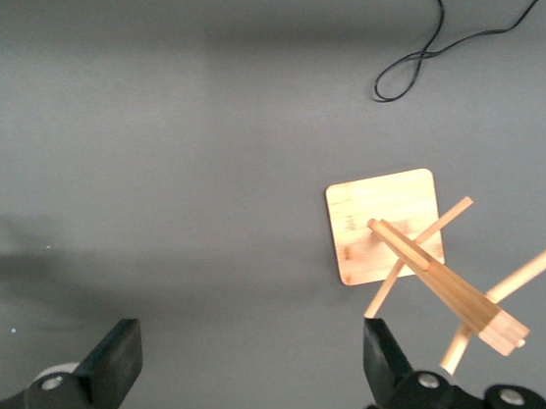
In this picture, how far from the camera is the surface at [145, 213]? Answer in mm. The surface at [145, 213] sits about 598 millimeters away.
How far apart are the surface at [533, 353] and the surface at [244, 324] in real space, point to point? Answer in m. About 0.473 meters, straight-line.
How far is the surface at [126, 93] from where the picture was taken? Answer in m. Approximately 0.571 meters.
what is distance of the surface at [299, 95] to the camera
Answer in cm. Estimated at 56.6 centimeters.
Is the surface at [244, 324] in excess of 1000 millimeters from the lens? No.
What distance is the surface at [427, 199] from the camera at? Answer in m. 0.571 meters from the camera.
